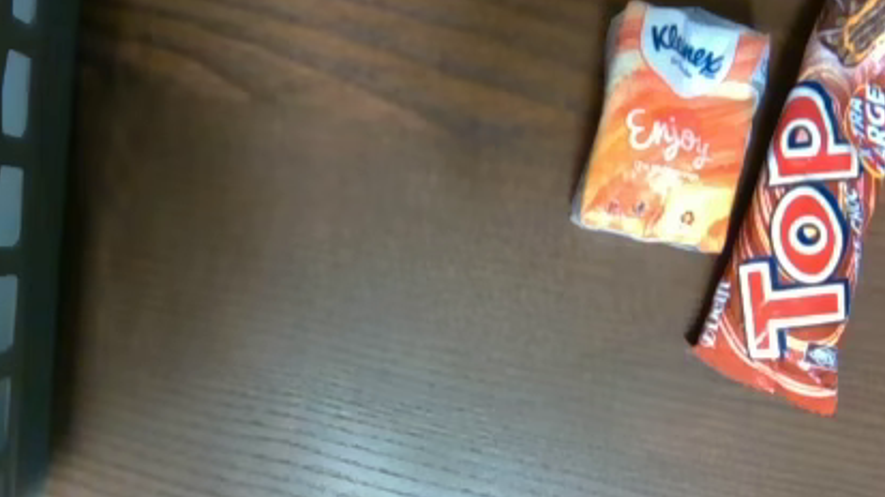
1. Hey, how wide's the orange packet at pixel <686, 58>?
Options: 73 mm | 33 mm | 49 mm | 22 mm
49 mm
